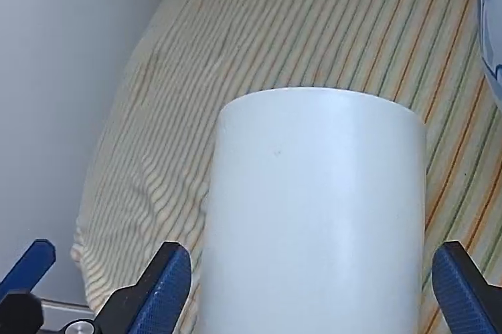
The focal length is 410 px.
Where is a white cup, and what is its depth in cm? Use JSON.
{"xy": [313, 242], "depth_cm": 9.0}
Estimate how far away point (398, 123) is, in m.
0.10
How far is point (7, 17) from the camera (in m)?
0.34
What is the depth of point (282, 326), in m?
0.09
